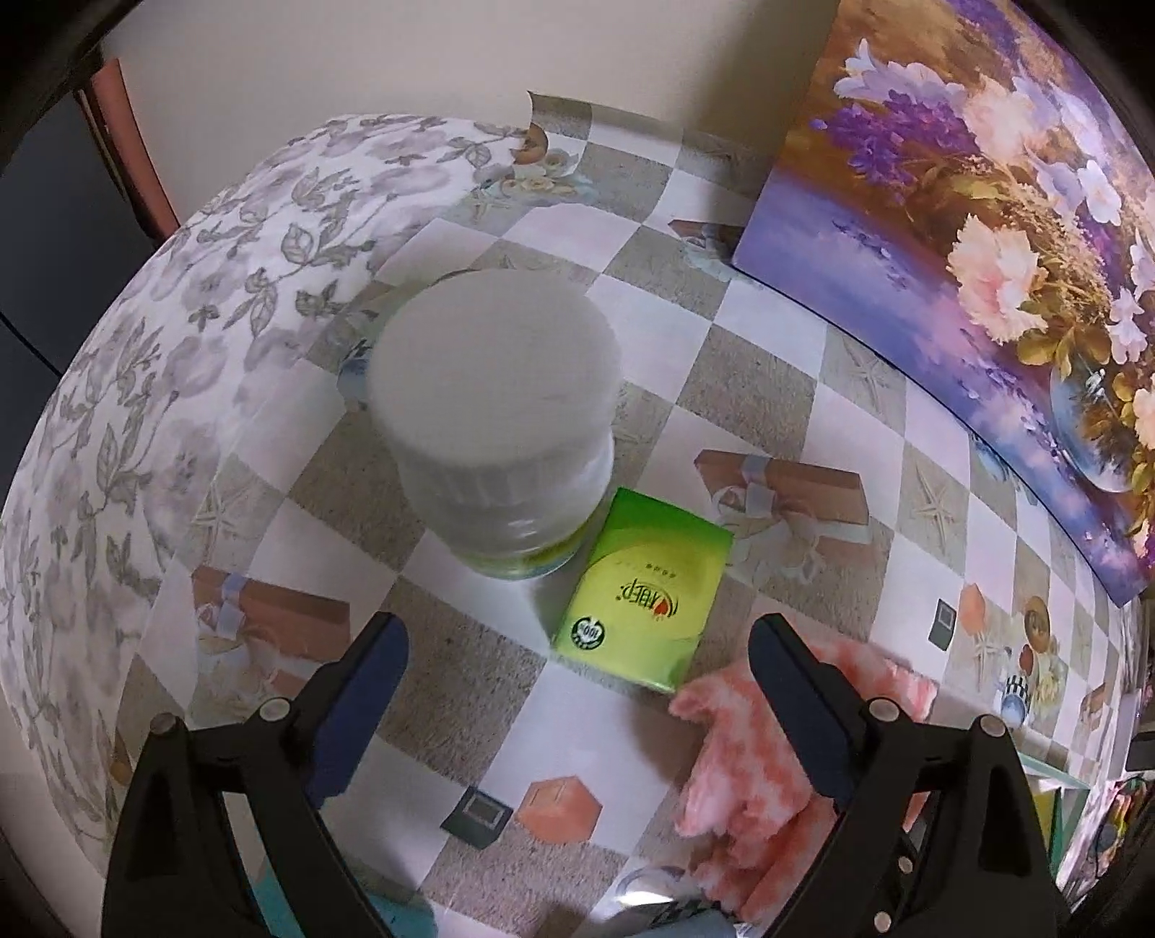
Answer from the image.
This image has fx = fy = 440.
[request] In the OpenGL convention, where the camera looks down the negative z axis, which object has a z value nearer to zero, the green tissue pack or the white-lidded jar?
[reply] the white-lidded jar
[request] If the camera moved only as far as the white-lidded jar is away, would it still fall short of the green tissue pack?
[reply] yes
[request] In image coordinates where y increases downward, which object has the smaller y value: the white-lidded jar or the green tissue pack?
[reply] the white-lidded jar
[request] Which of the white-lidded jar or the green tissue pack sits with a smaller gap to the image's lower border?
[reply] the green tissue pack
